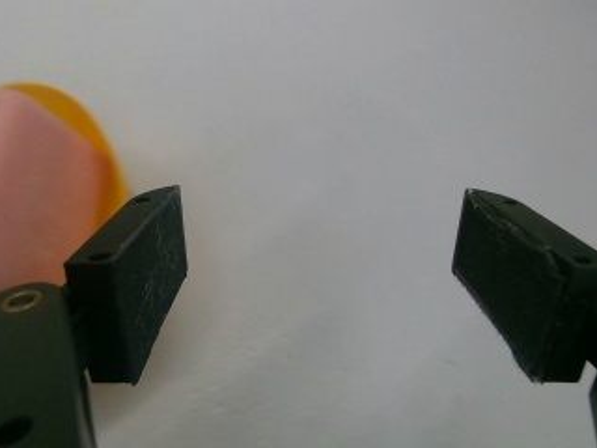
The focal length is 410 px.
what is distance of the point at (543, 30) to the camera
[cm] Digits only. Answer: 32.1
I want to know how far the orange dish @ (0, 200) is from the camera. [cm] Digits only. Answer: 11.9
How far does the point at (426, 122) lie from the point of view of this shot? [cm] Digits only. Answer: 26.0
